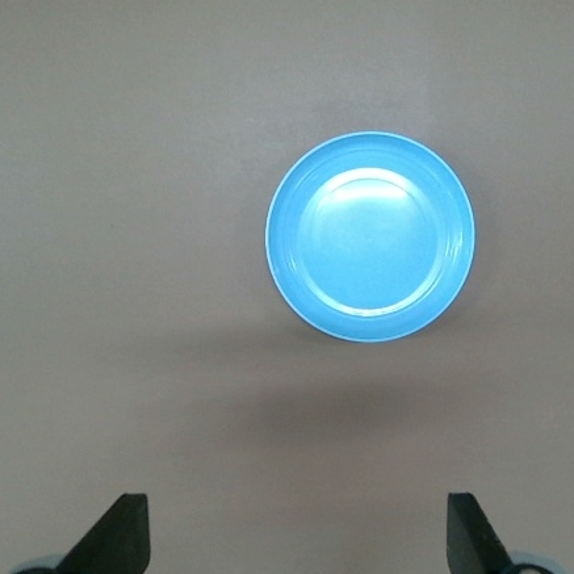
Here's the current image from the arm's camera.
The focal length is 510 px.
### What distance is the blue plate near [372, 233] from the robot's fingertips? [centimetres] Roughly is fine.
37cm

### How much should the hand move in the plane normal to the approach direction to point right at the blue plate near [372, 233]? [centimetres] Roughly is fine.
right: 5cm; up: 11cm

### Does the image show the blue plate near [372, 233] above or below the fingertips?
above

